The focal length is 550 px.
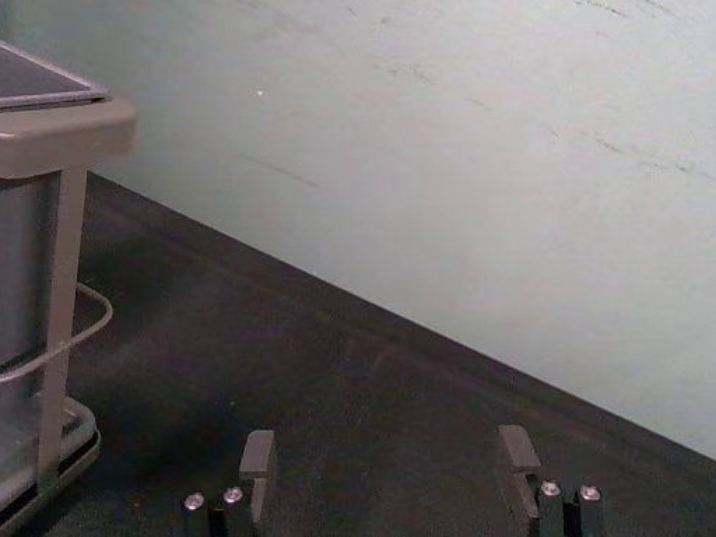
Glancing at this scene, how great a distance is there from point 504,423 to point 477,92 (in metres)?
0.409

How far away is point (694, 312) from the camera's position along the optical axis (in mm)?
658

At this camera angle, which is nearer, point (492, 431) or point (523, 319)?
point (492, 431)

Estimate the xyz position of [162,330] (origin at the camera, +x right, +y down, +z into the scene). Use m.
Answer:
(-0.118, 0.037, 0.332)

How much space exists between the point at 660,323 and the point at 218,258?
543 millimetres

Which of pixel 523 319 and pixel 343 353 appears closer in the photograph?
pixel 343 353

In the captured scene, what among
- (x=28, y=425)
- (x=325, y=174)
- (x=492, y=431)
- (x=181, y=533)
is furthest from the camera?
(x=325, y=174)

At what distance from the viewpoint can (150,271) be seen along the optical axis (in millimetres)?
381

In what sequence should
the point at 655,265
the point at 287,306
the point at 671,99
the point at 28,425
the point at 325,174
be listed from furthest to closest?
1. the point at 325,174
2. the point at 655,265
3. the point at 671,99
4. the point at 287,306
5. the point at 28,425

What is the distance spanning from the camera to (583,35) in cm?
57.6

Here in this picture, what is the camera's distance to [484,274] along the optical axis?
717mm

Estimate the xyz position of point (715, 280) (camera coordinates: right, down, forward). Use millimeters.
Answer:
(411, 13, 636)

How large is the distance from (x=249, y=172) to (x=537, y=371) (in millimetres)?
476

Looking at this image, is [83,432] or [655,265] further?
[655,265]

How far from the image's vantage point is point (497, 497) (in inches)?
12.13

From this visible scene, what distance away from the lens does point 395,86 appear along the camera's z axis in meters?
0.653

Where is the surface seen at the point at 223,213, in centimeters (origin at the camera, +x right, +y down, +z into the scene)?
(-19.6, -8.1, 79.4)

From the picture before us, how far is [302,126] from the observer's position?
70.8 centimetres

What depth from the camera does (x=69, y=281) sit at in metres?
0.177

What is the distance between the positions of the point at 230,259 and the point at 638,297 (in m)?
0.503

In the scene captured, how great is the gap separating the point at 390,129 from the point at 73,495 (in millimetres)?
543

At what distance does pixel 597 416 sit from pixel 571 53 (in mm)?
392

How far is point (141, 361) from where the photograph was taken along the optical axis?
30.7 cm
